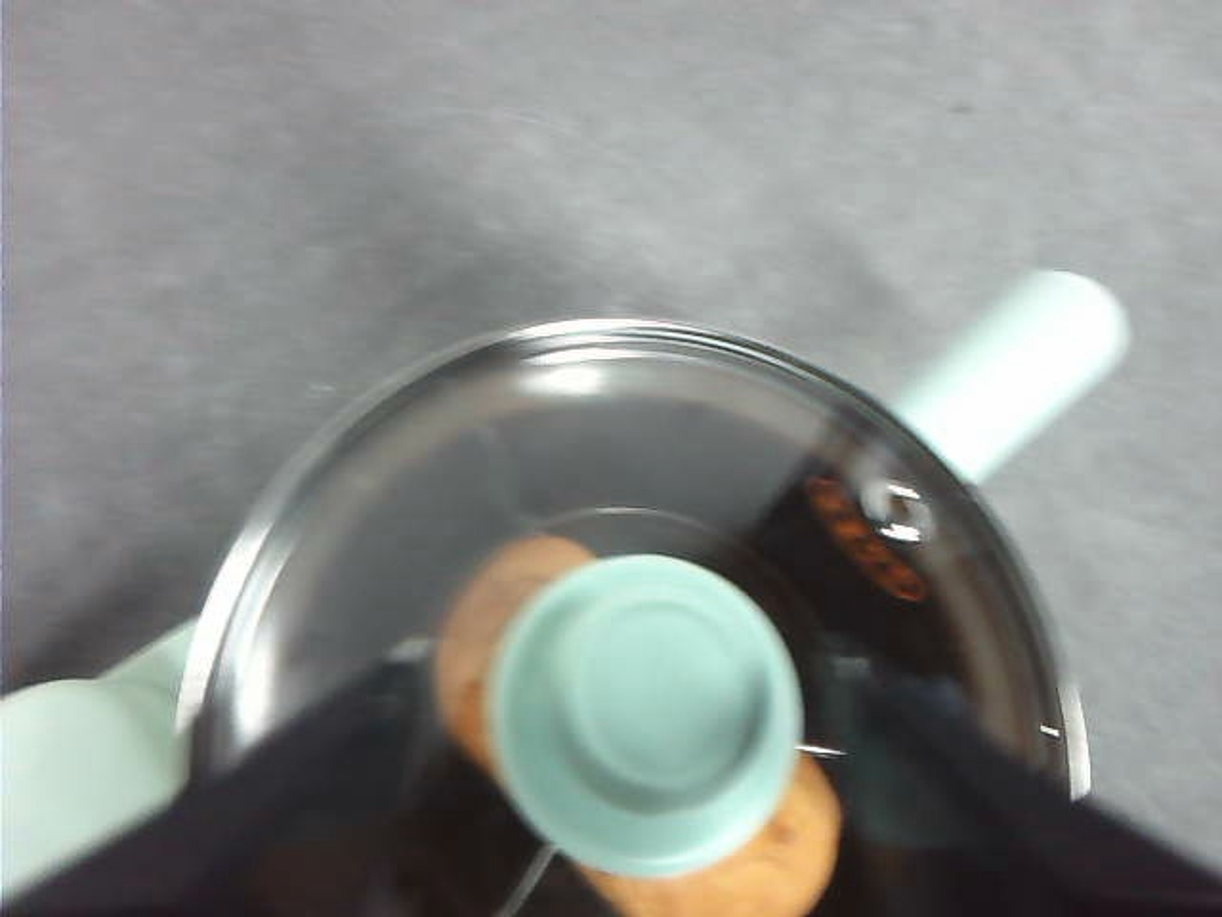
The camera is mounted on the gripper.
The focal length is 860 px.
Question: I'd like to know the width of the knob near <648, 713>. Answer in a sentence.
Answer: The real width of the knob near <648, 713> is roughly 4.8 cm.

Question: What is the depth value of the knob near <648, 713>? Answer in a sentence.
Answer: The depth of the knob near <648, 713> is 11.8 cm.

